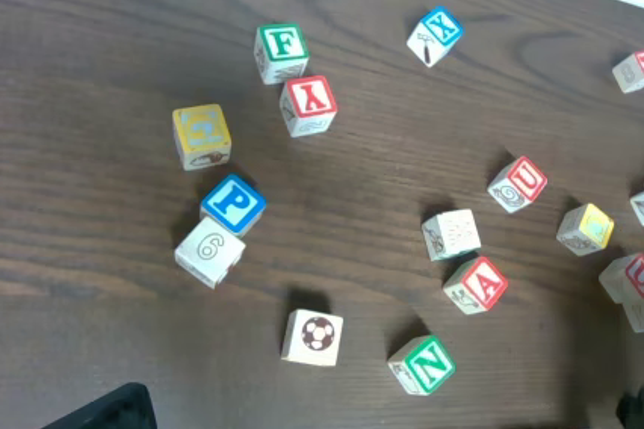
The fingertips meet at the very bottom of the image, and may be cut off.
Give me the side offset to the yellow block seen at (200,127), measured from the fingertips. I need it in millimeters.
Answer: Left: 119 mm
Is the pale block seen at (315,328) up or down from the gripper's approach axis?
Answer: Down
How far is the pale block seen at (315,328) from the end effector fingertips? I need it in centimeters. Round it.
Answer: 22 cm
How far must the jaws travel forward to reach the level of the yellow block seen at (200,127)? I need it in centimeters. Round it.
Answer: 24 cm
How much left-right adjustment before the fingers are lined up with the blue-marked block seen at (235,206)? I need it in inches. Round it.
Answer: Left: 4 in
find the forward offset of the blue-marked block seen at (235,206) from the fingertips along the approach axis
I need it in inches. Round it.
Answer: 8 in
